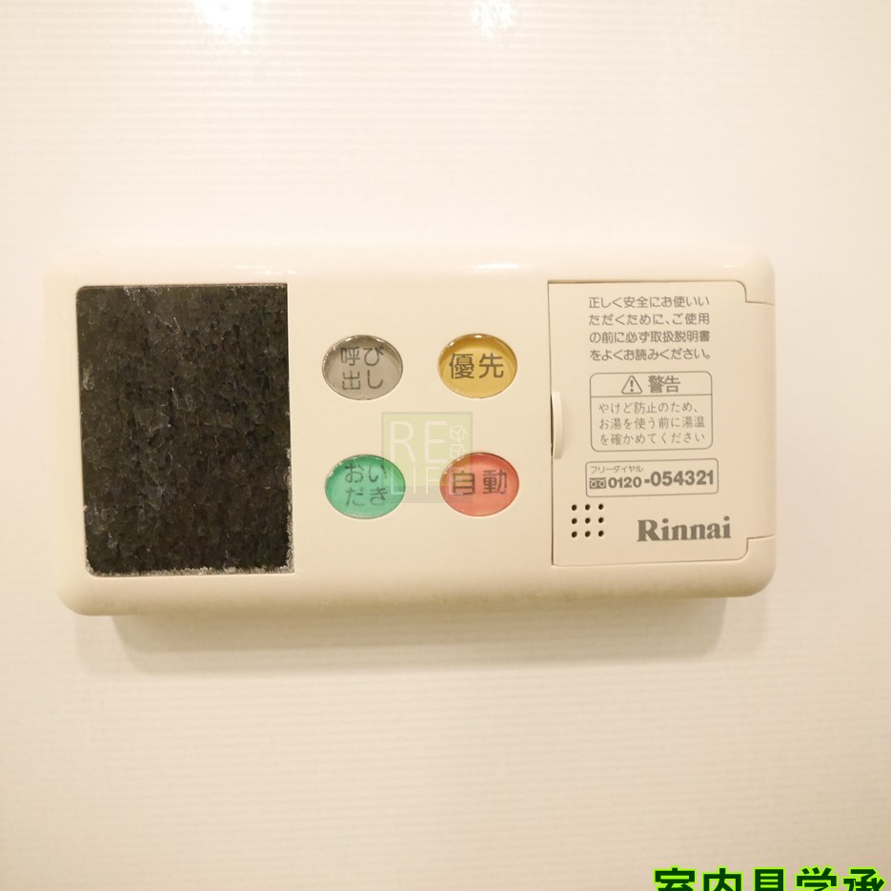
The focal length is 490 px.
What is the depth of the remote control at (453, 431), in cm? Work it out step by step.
Edges: (50, 431), (774, 431)
Actual size across the line of sight ≈ 19.6 cm
Size in pixels = 774 - 50 = 724 px
Depth = focal length · actual size / size in pixels = 490 · 19.6 / 724 = 13.3 cm
